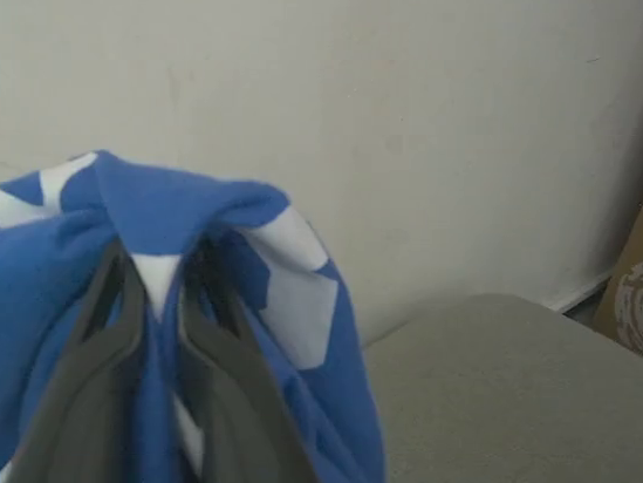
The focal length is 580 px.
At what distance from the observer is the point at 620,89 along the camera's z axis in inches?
38.33

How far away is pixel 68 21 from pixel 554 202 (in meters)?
0.845

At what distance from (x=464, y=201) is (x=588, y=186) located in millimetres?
341

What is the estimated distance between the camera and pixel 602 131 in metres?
1.005

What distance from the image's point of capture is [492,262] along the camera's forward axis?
0.984 m

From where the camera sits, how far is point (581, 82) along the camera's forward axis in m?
0.891

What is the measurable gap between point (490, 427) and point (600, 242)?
0.727 m

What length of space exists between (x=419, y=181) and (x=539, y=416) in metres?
0.277

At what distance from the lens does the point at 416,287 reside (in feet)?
2.864

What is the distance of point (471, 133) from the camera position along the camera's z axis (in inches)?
30.38

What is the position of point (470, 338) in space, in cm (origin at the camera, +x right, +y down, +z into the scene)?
(16.1, 10.7, 73.0)

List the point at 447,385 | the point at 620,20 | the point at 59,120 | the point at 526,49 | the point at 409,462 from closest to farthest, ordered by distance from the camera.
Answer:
the point at 59,120
the point at 409,462
the point at 447,385
the point at 526,49
the point at 620,20

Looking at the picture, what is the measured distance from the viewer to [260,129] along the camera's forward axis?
0.542 metres

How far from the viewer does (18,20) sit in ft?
1.149

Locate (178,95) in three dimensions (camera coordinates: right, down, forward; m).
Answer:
(-0.117, -0.121, 0.465)

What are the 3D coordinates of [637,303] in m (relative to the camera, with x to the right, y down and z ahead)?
(0.558, 0.105, 1.218)

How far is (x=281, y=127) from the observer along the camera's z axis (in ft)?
1.827

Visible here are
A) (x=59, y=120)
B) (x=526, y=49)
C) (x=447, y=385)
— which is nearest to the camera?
(x=59, y=120)

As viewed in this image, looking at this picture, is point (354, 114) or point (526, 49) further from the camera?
point (526, 49)

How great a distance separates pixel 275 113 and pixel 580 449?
0.408 m

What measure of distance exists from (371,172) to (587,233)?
0.639m

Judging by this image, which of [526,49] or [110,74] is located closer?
[110,74]

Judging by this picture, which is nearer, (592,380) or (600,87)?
(592,380)
